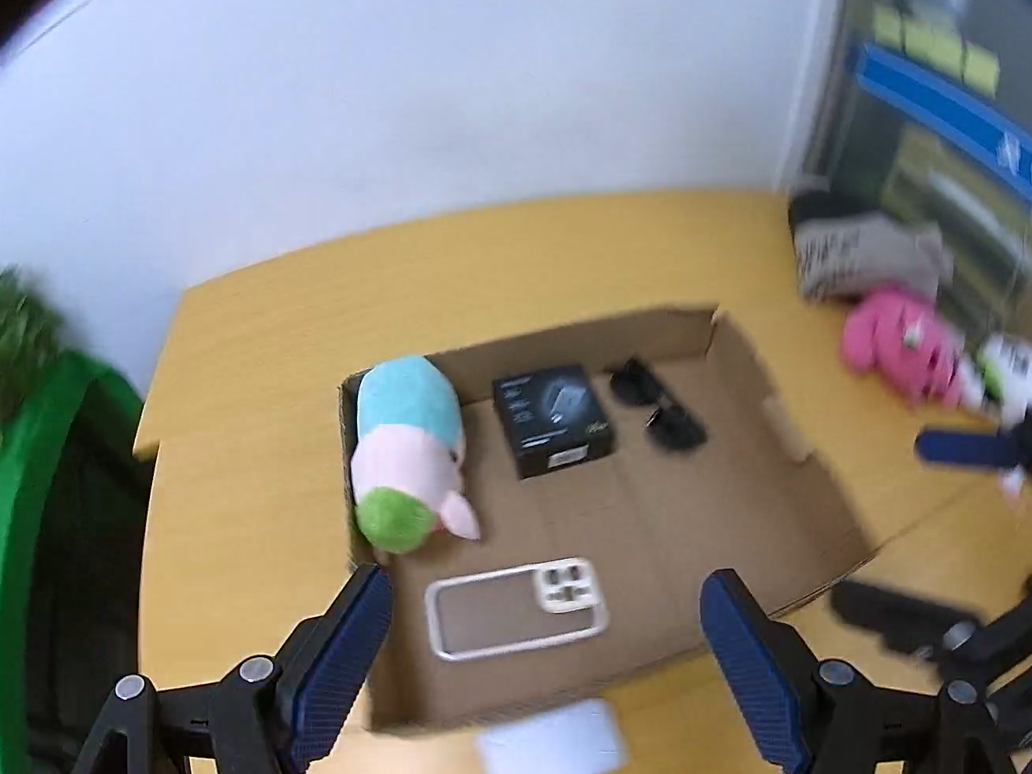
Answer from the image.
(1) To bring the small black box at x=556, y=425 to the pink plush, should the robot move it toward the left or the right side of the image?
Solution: right
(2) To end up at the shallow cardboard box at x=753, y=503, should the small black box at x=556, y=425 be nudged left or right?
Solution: right
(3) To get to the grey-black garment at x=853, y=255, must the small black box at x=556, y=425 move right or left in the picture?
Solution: right
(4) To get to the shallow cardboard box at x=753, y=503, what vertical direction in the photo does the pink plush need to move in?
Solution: down
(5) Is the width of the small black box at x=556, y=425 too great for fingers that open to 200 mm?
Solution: no
